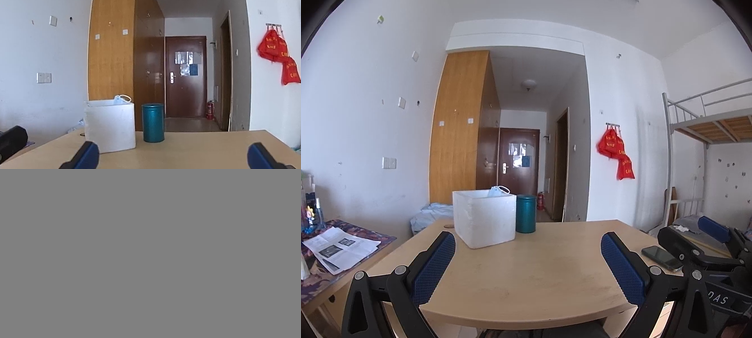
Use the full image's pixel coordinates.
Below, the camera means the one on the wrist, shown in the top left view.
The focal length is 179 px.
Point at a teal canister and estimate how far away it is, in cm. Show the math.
Position in the image: (153, 123)
Endpoints: (142, 123), (164, 123)
Size in the image = 164 - 142 = 22 px
Actual size: about 8.5 cm
Distance from the camera = focal length * actual size / size in the image = 179 * 8.5 / 22 = 69.2 cm
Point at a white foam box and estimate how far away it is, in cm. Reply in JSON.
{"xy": [110, 128], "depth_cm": 54.3}
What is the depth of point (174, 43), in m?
4.372
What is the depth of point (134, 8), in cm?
187.8
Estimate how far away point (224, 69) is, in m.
3.150
